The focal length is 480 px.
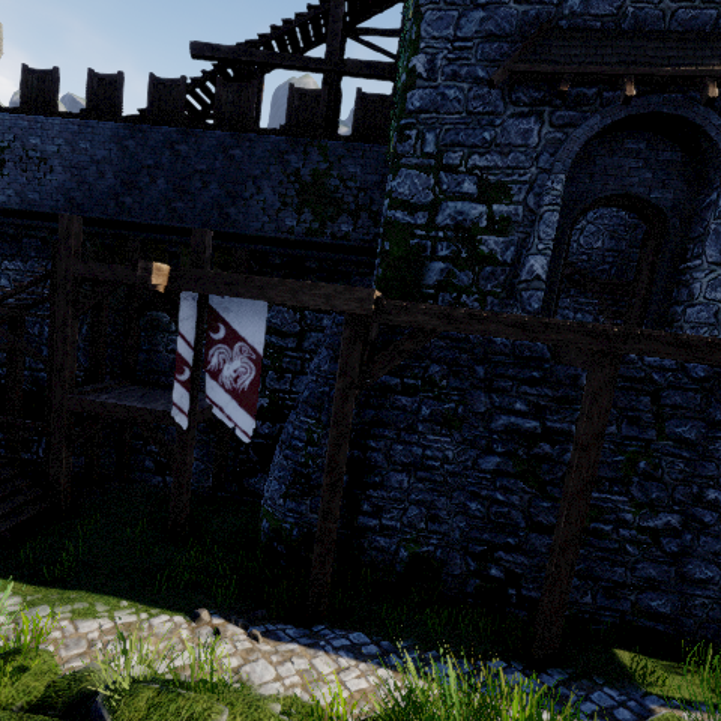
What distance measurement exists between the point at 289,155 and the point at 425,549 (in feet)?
33.8

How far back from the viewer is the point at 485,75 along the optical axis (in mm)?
10453

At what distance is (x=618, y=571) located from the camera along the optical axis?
989cm

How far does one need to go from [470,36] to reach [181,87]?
8117 mm

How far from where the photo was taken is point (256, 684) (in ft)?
21.9

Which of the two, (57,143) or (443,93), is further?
(57,143)

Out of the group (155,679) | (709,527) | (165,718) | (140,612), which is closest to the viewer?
(165,718)

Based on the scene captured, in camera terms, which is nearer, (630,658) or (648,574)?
(630,658)

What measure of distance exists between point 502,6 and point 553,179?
357 cm

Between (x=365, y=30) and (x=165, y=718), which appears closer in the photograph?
(x=165, y=718)

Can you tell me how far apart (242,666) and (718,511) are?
30.5 ft

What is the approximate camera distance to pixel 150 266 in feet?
25.4

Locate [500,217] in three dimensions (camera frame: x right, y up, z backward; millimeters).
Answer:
(2858, 2977, -10614)

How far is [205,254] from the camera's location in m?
10.1

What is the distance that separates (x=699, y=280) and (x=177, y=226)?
40.0 ft

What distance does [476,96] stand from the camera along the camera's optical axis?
10502 mm

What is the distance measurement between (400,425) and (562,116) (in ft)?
23.0

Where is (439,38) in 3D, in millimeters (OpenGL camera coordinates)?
(1534, 6606, -10497)

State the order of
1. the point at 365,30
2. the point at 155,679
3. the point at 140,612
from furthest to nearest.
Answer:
the point at 365,30, the point at 140,612, the point at 155,679

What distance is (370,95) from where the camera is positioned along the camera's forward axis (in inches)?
536

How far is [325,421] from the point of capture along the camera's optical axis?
10.1m

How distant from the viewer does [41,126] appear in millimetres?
12938

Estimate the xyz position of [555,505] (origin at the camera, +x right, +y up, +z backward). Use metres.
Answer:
(3.85, -2.95, -10.00)
